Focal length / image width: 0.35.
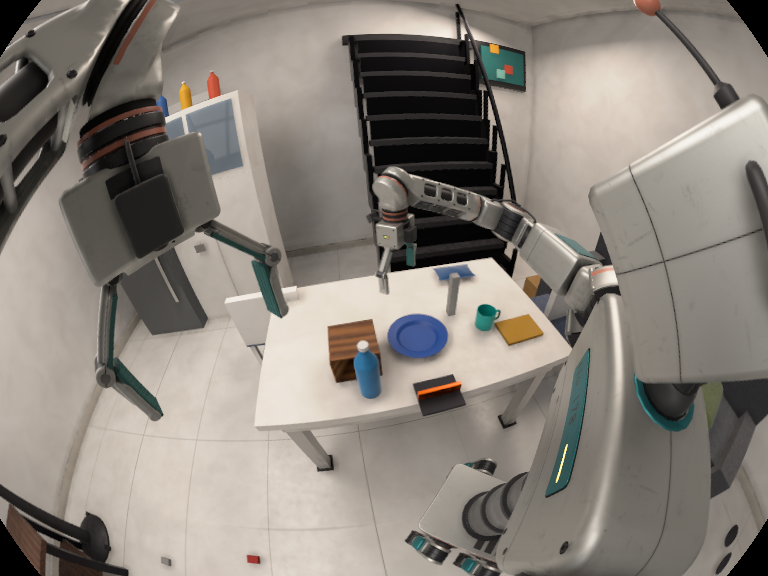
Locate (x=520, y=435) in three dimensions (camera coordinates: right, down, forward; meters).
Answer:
(0.854, 0.923, 1.366)

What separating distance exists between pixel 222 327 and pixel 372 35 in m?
3.397

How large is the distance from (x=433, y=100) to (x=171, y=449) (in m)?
3.693

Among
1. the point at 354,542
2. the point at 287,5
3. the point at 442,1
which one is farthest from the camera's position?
the point at 442,1

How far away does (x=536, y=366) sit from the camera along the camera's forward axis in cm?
95.5

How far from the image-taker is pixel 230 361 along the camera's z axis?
6.540 ft

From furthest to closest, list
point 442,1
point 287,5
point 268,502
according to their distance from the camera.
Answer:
point 442,1, point 287,5, point 268,502

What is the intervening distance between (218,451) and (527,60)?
5.139m

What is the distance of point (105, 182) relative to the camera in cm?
7.9

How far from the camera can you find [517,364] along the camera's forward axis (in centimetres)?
97.8

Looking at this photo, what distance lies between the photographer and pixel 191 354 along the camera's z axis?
204.7cm

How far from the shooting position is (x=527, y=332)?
1.088 meters

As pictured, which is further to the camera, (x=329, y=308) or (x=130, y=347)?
(x=130, y=347)

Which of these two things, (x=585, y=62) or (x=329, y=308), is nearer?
(x=329, y=308)

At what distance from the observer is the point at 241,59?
1.866 meters

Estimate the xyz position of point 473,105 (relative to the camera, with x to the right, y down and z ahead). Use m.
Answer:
(0.906, -1.847, 2.196)

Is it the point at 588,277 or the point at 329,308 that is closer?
the point at 588,277

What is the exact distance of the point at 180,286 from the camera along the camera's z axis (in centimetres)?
202.5

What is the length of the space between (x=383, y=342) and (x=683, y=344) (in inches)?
42.56

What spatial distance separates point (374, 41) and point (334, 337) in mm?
2854

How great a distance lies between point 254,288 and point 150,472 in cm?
188.8

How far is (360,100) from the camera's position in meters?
2.036

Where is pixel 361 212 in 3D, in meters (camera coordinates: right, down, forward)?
(-0.278, -0.934, 3.245)
